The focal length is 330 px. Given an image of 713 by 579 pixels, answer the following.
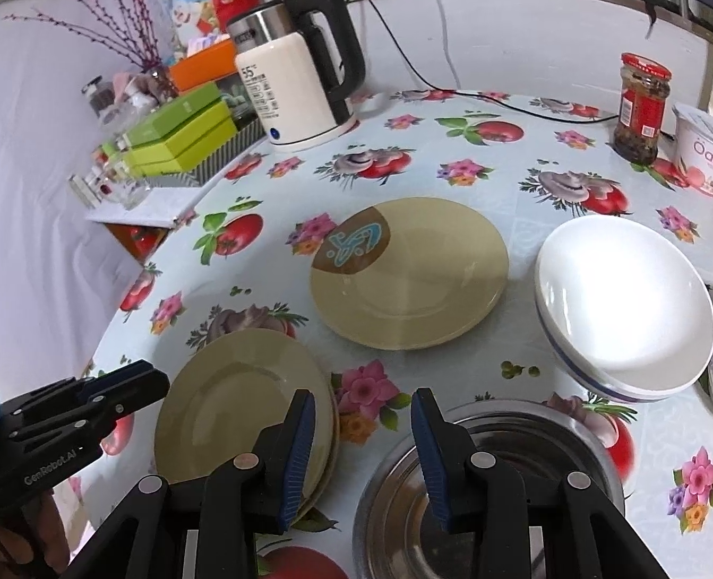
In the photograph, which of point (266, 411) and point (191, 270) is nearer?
point (266, 411)

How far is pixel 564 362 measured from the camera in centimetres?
12.2

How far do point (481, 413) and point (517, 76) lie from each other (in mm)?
633

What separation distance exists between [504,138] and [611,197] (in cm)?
15.7

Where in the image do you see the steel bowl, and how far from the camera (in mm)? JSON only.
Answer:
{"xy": [442, 560], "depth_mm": 125}

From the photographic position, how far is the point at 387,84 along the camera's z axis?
24.72 inches

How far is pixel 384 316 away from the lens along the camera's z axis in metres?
0.226

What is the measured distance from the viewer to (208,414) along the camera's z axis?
219mm

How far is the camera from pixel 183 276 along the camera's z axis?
0.347 meters

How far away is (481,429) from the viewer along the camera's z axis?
0.453 ft

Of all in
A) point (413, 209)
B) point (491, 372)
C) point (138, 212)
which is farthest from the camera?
point (138, 212)

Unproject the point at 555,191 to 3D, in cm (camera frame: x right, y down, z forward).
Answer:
(19.4, -10.1, 26.9)

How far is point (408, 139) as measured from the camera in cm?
39.5

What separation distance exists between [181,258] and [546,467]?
0.426 meters

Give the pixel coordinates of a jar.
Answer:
(642,107)

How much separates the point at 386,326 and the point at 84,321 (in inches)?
47.02

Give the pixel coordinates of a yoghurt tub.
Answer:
(709, 149)

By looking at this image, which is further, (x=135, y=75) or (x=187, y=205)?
(x=135, y=75)

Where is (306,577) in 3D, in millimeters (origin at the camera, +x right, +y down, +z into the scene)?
(-31, 169, 136)

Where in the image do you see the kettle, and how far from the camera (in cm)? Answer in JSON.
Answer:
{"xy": [297, 91], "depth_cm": 38.8}

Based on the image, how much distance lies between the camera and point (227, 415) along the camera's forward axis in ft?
0.706
